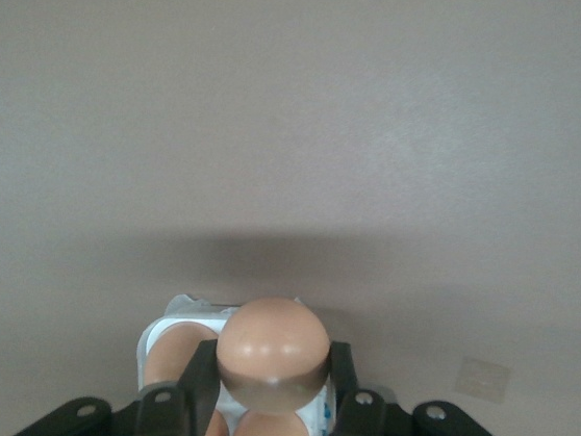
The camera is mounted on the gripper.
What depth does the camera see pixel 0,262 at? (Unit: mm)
Approximately 275 millimeters
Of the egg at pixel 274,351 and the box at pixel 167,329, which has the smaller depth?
The egg
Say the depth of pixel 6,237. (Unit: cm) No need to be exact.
Approximately 27 centimeters
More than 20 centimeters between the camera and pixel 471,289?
Yes
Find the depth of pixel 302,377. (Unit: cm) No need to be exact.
Approximately 13 centimeters
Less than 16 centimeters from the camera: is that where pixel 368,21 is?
No
